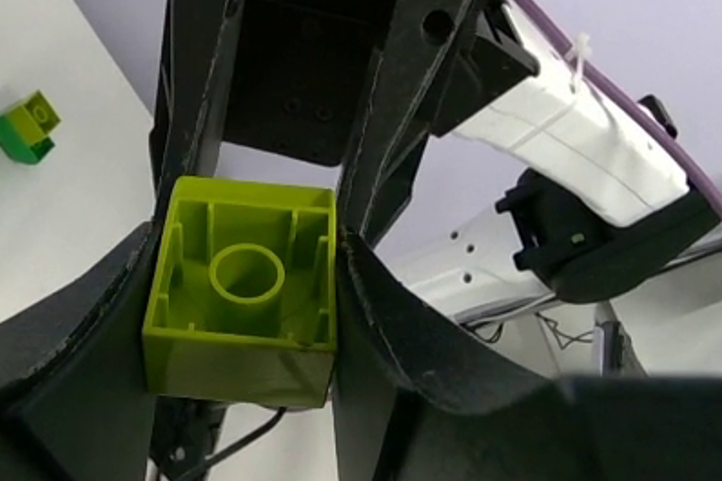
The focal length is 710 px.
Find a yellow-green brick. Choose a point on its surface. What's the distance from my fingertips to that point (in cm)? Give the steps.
Where the fingertips would meet: pixel (246, 236), depth ≈ 14.9 cm
Yellow-green brick: pixel (242, 320), depth ≈ 12.1 cm
Ahead = object depth - fingertip depth = 12.1 - 14.9 = -2.8 cm
Right of the fingertips ≈ 0.0 cm
Down from the fingertips ≈ 1.1 cm
Straight-line distance = √(ahead² + right² + down²) = √((-2.8)² + 0.0² + 1.1²) = 3.0 cm
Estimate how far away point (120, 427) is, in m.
0.10
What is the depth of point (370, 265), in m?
0.12
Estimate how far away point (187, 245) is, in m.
0.14
